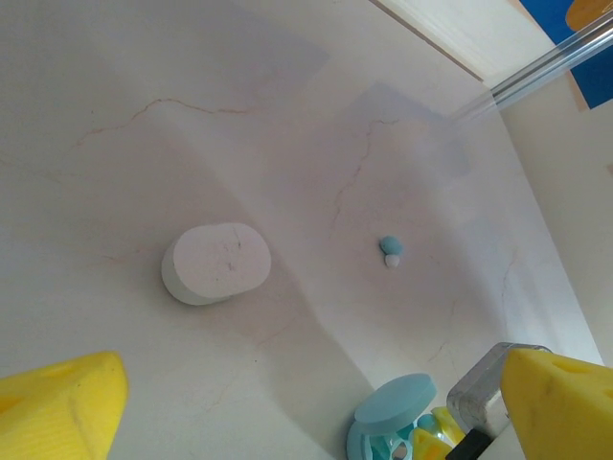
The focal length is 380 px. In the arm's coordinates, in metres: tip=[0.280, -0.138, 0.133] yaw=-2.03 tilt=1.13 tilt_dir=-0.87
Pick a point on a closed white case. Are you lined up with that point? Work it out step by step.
Closed white case: at (215, 261)
Spot straight below the gripper: (146, 407)
Gap right in the picture ≈ 0.011 m
Gap up in the picture ≈ 0.067 m
Picture right, in the arm's axes = (cos(yaw), sin(yaw)) = (cos(-2.03), sin(-2.03)) = (-0.443, -0.896)
Picture up, in the arm's axes = (-sin(yaw), cos(yaw)) = (0.896, -0.443)
Move = gap right × picture right + gap up × picture up = 0.011 × (-0.443, -0.896) + 0.067 × (0.896, -0.443) = (0.055, -0.040) m
Goal = tip + move = (0.280, -0.138) + (0.055, -0.040) = (0.335, -0.178) m
Distance to move = √(0.055² + (-0.040)²) = 0.068 m
Lined up (within 0.02 m)? 0.068 ≥ 0.02, so no
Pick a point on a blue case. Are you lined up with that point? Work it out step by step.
Blue case: at (394, 414)
Spot straight below the gripper: (146, 407)
Gap right in the picture ≈ 0.120 m
Gap up in the picture ≈ -0.001 m
Picture right, in the arm's axes = (cos(yaw), sin(yaw)) = (cos(-2.03), sin(-2.03)) = (-0.443, -0.896)
Picture up, in the arm's axes = (-sin(yaw), cos(yaw)) = (0.896, -0.443)
Move = gap right × picture right + gap up × picture up = 0.120 × (-0.443, -0.896) + (-0.001) × (0.896, -0.443) = (-0.054, -0.107) m
Goal = tip + move = (0.280, -0.138) + (-0.054, -0.107) = (0.226, -0.245) m
Distance to move = √((-0.054)² + (-0.107)²) = 0.120 m
Lined up (within 0.02 m)? 0.120 ≥ 0.02, so no
